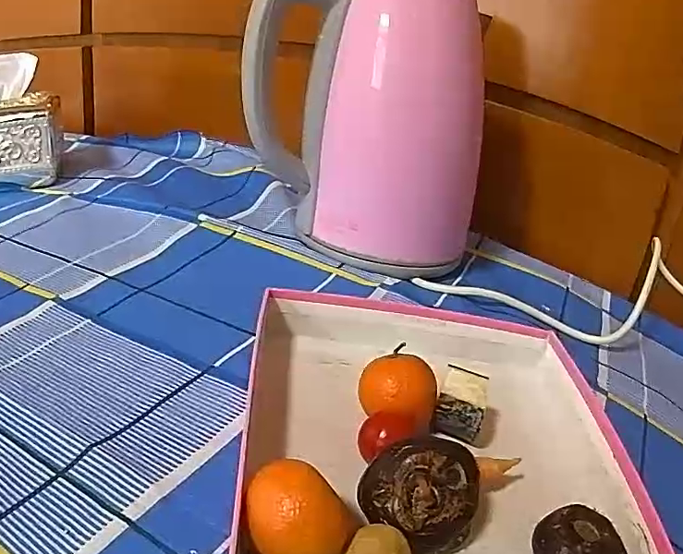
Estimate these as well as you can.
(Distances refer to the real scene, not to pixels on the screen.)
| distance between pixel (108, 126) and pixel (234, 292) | 53.1 cm |
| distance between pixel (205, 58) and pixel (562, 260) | 48.4 cm |
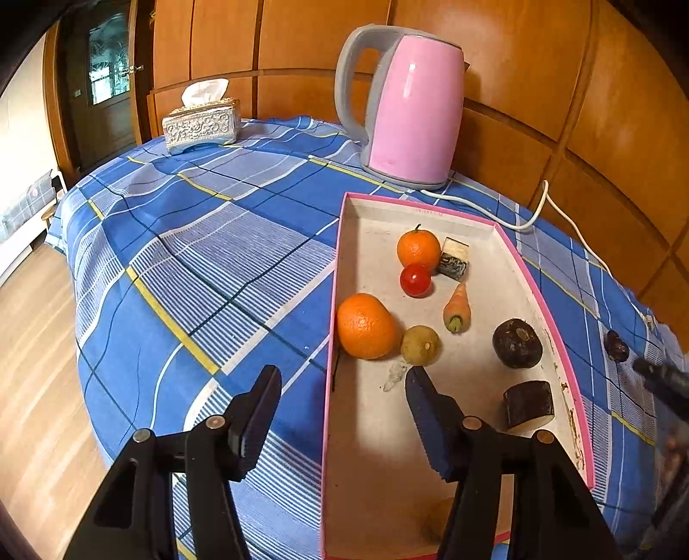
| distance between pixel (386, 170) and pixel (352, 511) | 38.3 cm |
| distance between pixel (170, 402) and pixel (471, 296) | 25.9 cm |
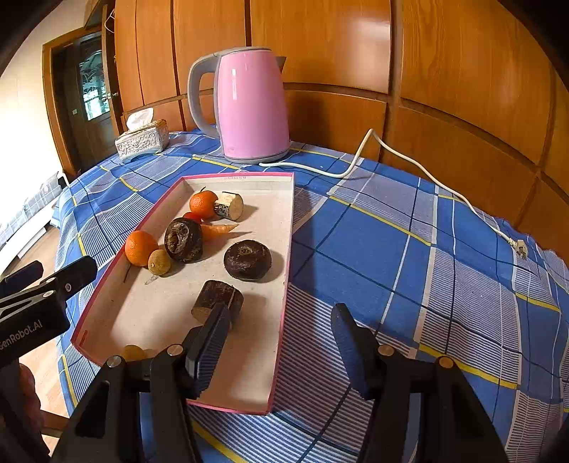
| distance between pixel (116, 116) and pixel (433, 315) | 224.6 cm |
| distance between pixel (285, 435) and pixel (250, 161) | 41.7 cm |
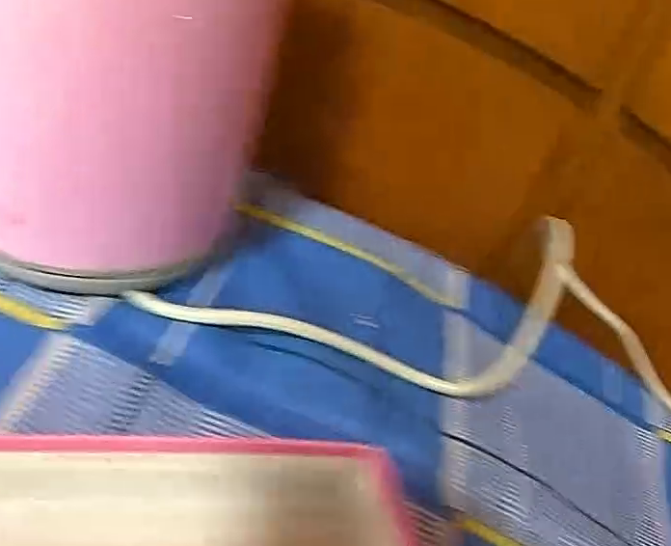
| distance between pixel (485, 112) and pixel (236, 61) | 20.8 cm |
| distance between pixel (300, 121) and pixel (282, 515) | 27.9 cm |
